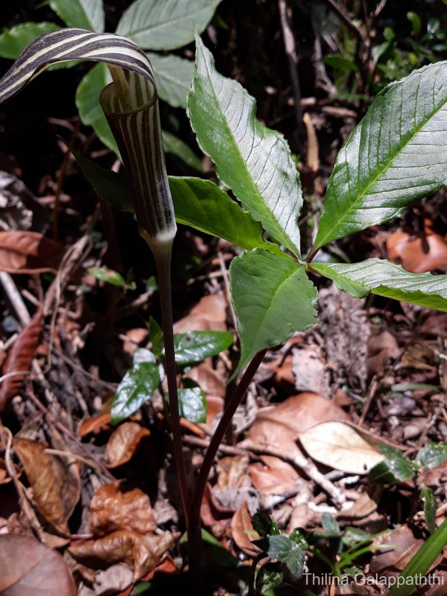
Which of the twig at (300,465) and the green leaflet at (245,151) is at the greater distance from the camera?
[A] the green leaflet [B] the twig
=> [B]
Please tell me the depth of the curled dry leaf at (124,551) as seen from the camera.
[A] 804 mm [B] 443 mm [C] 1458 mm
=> [B]
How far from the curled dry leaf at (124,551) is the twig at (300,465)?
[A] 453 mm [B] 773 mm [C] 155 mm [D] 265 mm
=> [C]
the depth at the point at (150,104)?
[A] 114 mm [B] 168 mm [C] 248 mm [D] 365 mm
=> [C]
